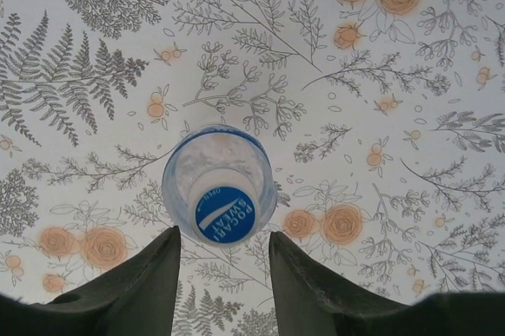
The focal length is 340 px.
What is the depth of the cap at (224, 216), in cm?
14.4
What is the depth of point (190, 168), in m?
0.165
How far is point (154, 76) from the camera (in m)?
0.274
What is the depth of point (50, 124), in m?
0.275
